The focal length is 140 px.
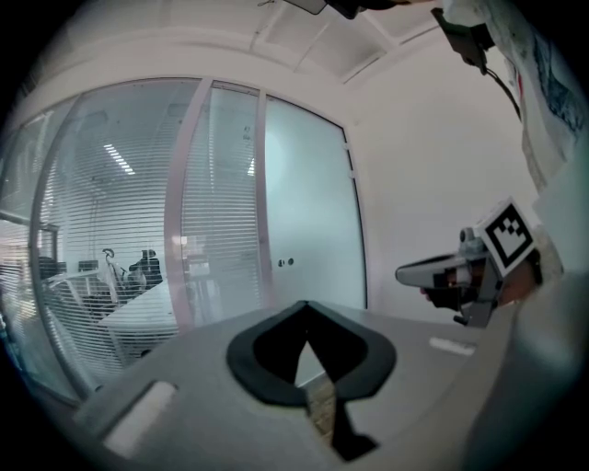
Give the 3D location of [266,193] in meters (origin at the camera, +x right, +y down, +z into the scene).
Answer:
(-0.177, -0.218, 0.728)

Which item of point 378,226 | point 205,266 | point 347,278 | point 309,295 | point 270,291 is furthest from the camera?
point 378,226

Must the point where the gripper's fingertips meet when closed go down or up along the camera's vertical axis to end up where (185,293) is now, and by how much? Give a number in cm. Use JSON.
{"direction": "down", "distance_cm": 20.4}

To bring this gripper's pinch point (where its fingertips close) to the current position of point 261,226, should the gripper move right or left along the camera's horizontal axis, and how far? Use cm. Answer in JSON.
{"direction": "left", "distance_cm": 19.8}

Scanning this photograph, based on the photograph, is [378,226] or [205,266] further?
[378,226]

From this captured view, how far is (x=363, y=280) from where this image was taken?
1.114 m

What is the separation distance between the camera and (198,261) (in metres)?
0.523

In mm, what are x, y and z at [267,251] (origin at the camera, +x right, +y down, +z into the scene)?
(-162, 92, 696)

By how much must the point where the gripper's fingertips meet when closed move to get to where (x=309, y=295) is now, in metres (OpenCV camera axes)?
(0.059, 0.335, 0.710)

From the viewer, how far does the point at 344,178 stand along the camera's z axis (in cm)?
111.8

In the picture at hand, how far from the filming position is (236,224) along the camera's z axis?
2.085 ft

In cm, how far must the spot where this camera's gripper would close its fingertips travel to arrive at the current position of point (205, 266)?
60.7

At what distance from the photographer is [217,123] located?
1.955ft

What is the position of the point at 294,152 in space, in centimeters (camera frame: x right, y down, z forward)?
(-3.4, -56.1, 87.3)

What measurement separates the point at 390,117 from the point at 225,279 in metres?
1.899

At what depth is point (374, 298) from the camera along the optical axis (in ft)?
3.736

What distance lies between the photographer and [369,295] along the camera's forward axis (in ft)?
3.612

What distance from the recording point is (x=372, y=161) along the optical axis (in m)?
1.239

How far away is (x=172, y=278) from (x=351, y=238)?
1141mm

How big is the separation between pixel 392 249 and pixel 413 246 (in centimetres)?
19.6

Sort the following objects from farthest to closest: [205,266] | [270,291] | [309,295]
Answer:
[309,295], [270,291], [205,266]

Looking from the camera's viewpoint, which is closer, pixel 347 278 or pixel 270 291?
pixel 270 291

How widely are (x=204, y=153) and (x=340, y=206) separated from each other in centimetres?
94.7

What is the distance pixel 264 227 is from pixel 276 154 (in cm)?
48.6

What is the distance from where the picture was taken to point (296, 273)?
0.792 meters

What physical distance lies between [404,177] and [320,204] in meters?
0.823
